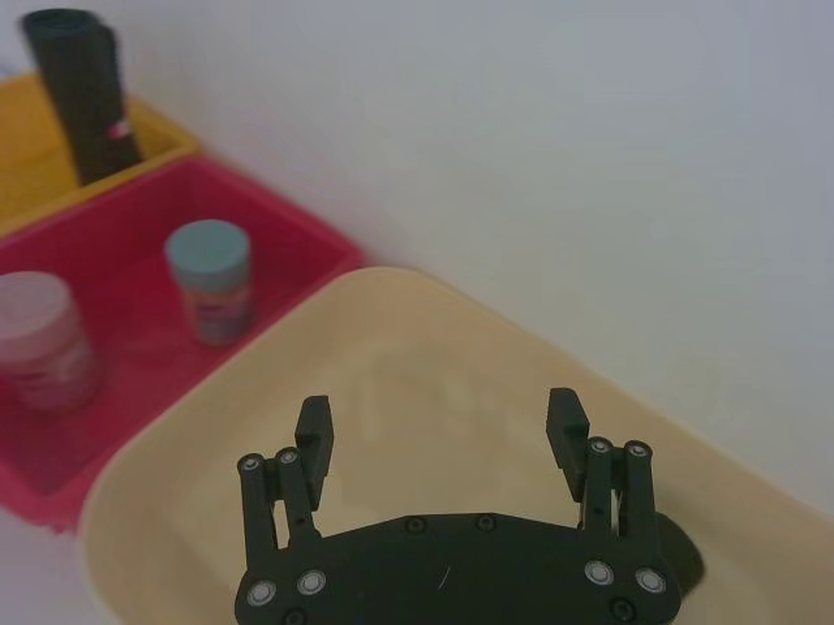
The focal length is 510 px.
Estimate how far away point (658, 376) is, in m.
0.300
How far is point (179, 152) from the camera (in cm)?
40.2
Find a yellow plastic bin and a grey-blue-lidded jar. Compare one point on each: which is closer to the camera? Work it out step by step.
Yellow plastic bin: at (39, 185), depth: about 44.2 cm
Grey-blue-lidded jar: at (206, 253), depth: about 31.7 cm
Compare the depths: 31.7 < 44.2
Closer: grey-blue-lidded jar
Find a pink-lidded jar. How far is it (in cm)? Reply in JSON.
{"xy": [47, 358], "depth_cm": 27.7}
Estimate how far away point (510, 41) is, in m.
0.245
